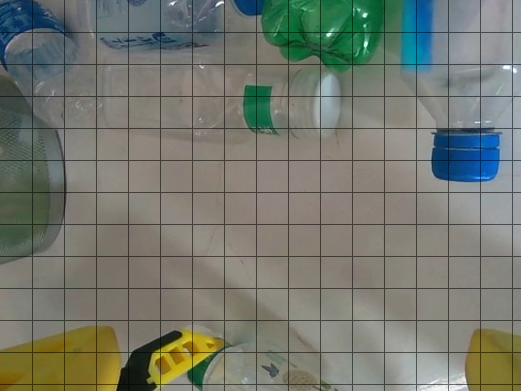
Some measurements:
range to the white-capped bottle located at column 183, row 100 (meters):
0.271
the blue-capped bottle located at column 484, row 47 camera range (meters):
0.166
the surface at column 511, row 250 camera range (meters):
0.214
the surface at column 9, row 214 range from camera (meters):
0.432
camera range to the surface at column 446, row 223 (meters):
0.233
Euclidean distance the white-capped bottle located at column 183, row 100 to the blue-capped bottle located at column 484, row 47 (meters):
0.174
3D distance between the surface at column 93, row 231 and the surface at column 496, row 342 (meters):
0.429
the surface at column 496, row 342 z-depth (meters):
0.080
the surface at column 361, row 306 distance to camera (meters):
0.273
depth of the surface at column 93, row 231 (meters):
0.449
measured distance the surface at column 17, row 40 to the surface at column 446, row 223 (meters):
0.379
